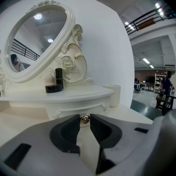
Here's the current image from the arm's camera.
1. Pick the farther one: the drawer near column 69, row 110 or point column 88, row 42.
Farther: point column 88, row 42
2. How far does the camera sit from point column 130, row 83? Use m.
0.447 m.
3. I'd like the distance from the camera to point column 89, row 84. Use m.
0.244 m.
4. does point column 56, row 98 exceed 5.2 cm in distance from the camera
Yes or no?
Yes
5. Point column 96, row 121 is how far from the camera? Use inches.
Somewhere near 3.0 in.
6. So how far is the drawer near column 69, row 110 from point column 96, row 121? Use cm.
Close to 6.7 cm.
